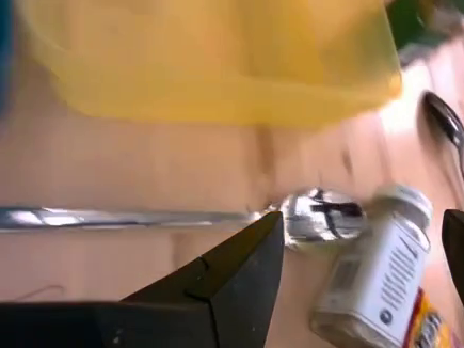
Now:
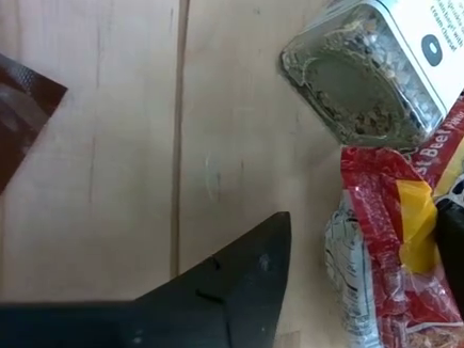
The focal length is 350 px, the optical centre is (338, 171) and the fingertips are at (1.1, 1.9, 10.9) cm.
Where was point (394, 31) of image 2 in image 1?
[365, 321]
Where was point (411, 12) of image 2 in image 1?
[372, 305]
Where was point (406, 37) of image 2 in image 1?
[372, 319]
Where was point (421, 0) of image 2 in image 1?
[376, 296]
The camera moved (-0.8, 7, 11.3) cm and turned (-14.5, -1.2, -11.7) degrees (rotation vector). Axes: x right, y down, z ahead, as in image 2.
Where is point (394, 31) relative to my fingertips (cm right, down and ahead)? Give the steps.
Same point in image 1: (365, 321)
Lens distortion: small
With the camera's turn undone = (365, 321) rotated by (14.5, 1.2, 11.7) degrees = (350, 228)
Disparity in y = 228 - 31 = 197 px
Pixels from centre = 228 - 171 = 57 px
Depth = (focal length · move down - pixels from centre · move ahead) / disparity = (350 · 7 - 57 · 11.3) / 197 = (2450 - 644.1) / 197 = 1805.9 / 197 = 9.2 cm
Right of the camera = (x - centre x) · depth / focal length = (394 - 338) · 9.2 / 350 = 1.5 cm
Down from the camera = (y - centre y) · depth / focal length = (31 - 171) · 9.2 / 350 = -3.7 cm
From the fingertips = (right, down, depth) - fingertips = (1.5, -3.7, 9.2) - (1.1, 1.9, 10.9) = (0.4, -5.6, -1.7) cm
Between the fingers? no
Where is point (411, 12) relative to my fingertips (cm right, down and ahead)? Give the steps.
Same point in image 1: (372, 305)
Lens distortion: small
With the camera's turn undone = (372, 305) rotated by (14.5, 1.2, 11.7) degrees = (360, 216)
Disparity in y = 216 - 12 = 204 px
Pixels from centre = 216 - 171 = 45 px
Depth = (focal length · move down - pixels from centre · move ahead) / disparity = (350 · 7 - 45 · 11.3) / 204 = (2450 - 508.5) / 204 = 1941.5 / 204 = 9.5 cm
Right of the camera = (x - centre x) · depth / focal length = (411 - 338) · 9.5 / 350 = 2.0 cm
Down from the camera = (y - centre y) · depth / focal length = (12 - 171) · 9.5 / 350 = -4.3 cm
From the fingertips = (right, down, depth) - fingertips = (2.0, -4.3, 9.5) - (1.1, 1.9, 10.9) = (0.9, -6.2, -1.4) cm
Between the fingers? no
